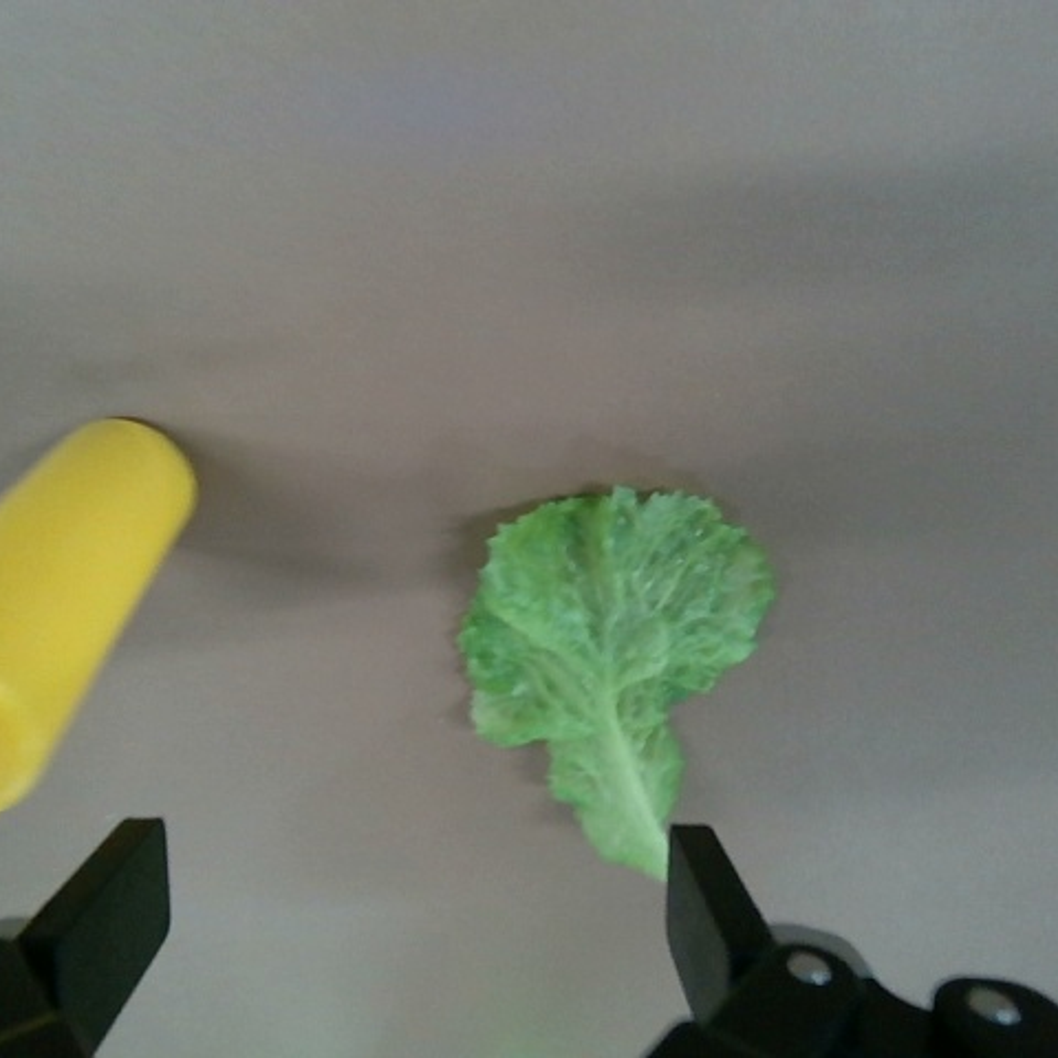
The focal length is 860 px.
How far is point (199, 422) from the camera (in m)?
0.286
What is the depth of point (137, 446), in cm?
27.1
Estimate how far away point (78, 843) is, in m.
0.376
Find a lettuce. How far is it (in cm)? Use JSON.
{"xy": [620, 596], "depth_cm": 30.2}
